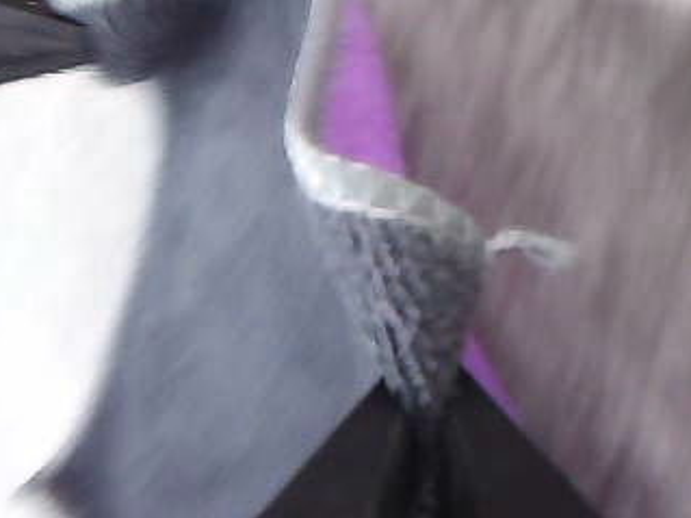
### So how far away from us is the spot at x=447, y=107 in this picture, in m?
about 0.200 m

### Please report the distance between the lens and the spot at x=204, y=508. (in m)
about 0.283 m

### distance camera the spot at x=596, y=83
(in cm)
about 16.4 cm

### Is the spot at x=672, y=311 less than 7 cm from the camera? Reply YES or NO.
NO

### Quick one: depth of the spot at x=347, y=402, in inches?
about 8.9 in

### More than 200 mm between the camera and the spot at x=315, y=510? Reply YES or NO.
NO

